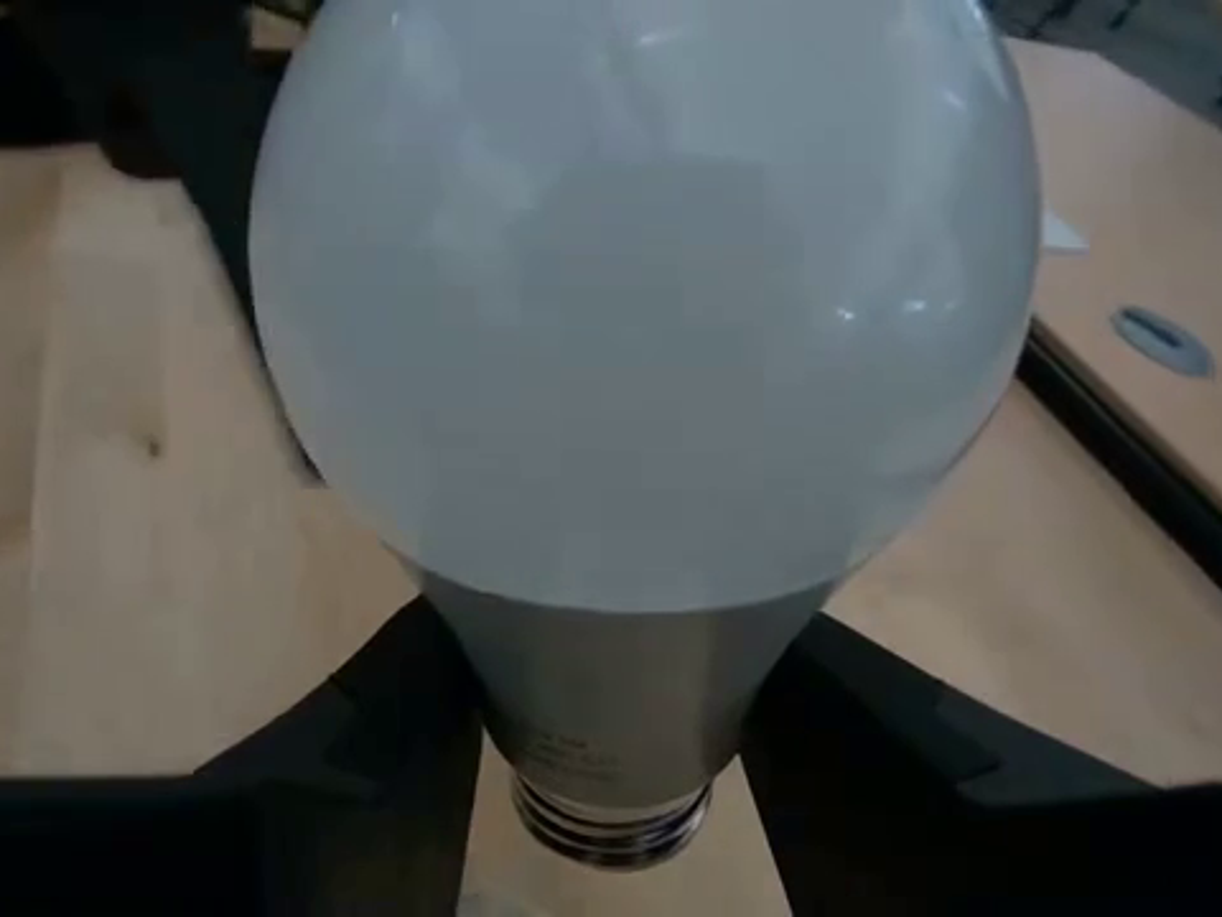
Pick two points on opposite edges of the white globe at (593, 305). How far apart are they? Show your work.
Actual size: about 6.0 cm
Edges: (258, 305), (1027, 305)
Size in pixels = 1027 - 258 = 769 px
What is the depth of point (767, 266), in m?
0.056
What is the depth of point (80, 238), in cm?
38.2
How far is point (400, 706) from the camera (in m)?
0.070
